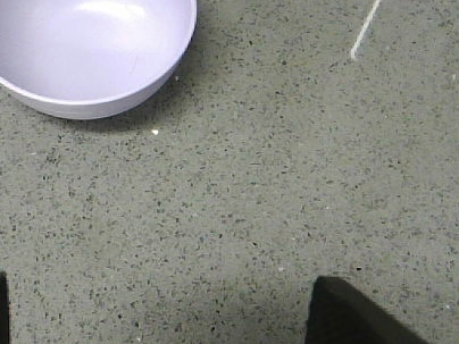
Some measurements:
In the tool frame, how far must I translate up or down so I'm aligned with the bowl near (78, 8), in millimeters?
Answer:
You'd move 39 millimeters up.
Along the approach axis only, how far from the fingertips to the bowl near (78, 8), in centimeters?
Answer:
28.7 centimeters in the pointing direction.
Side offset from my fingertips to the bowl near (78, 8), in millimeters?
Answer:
Looks like 52 millimeters left.
